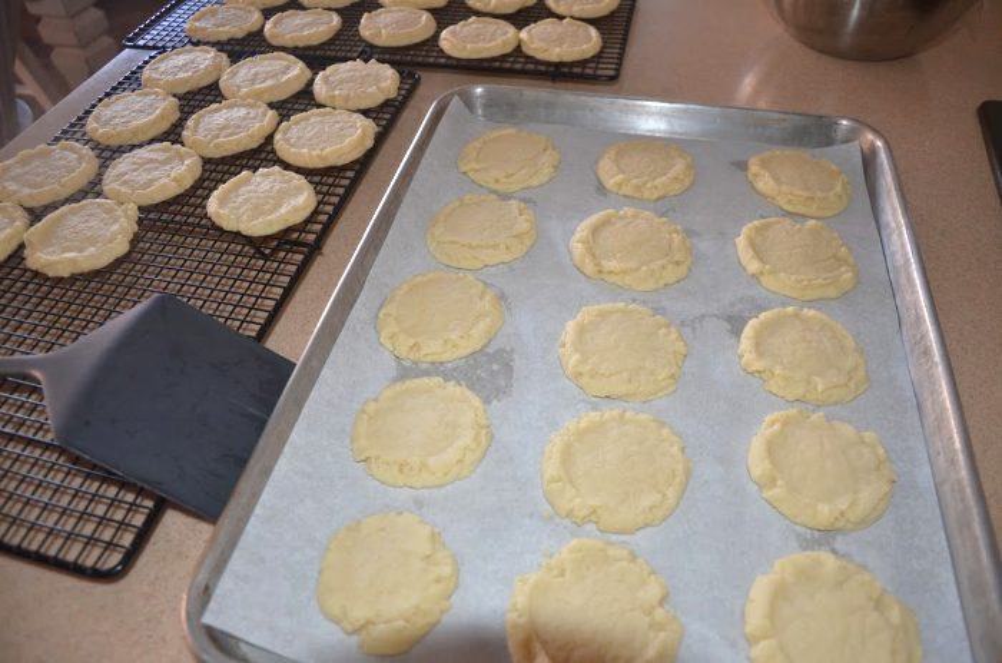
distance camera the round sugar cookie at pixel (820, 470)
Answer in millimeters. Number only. 388
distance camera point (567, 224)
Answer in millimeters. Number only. 512
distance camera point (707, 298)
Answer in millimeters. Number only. 467
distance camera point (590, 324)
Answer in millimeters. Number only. 452
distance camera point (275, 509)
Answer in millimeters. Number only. 379
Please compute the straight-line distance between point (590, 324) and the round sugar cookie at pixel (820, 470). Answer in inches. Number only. 5.4
